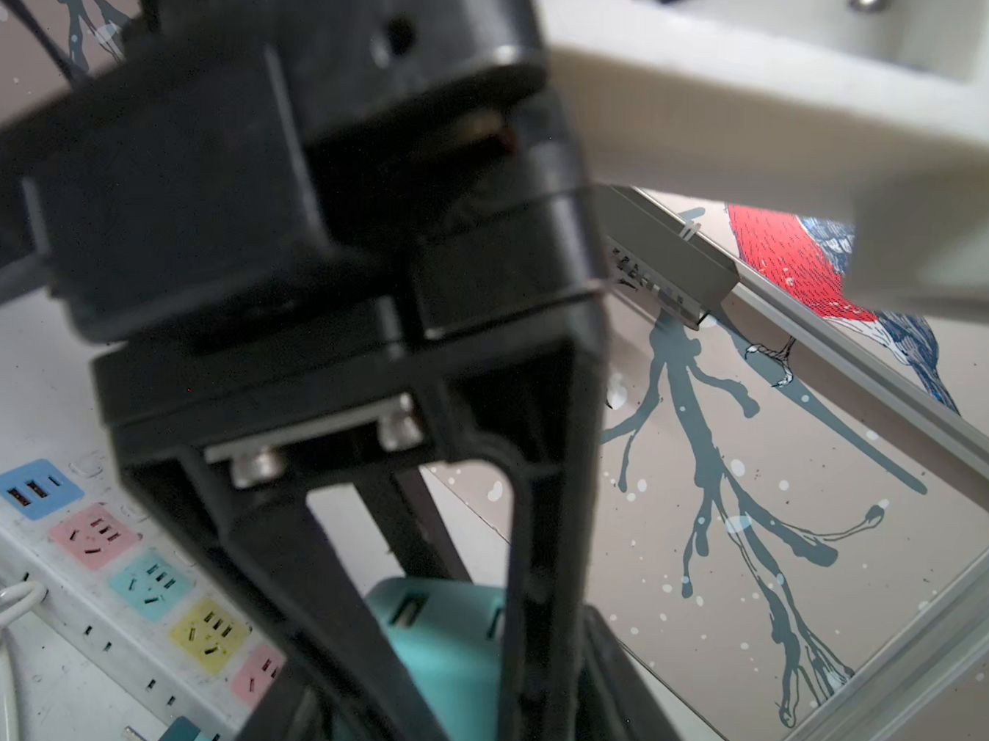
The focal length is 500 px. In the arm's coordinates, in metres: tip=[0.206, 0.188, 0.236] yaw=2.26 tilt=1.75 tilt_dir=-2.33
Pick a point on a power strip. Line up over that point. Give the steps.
Power strip: pixel (132, 603)
Where the gripper would land: (450, 632)
Error right in the image ≈ -0.075 m
Error up in the image ≈ 0.148 m
Image right, in the arm's axes = (cos(yaw), sin(yaw)) = (cos(2.26), sin(2.26)) = (-0.636, 0.772)
Image up, in the arm's axes = (-sin(yaw), cos(yaw)) = (-0.772, -0.636)
Move = error right × image right + error up × image up = -0.075 × (-0.636, 0.772) + 0.148 × (-0.772, -0.636) = (-0.067, -0.152) m
New position = tip + move = (0.206, 0.188) + (-0.067, -0.152) = (0.139, 0.036) m
Length of the move = √((-0.067)² + (-0.152)²) = 0.166 m
Lined up before the move (within 0.02 m)? 0.166 ≥ 0.02, so no
